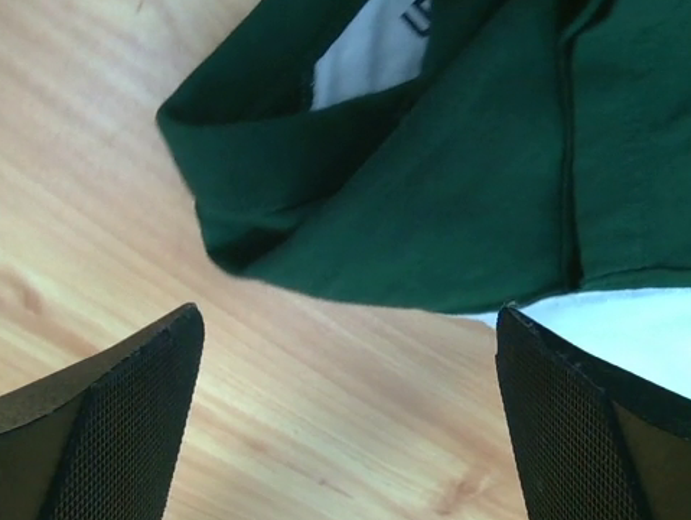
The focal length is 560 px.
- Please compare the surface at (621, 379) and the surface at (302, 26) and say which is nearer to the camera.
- The surface at (621, 379).
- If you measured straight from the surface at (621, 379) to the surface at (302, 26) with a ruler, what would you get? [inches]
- Roughly 5 inches.
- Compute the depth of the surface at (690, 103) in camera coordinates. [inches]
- Roughly 7 inches.
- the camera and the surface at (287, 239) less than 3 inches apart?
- Nope.
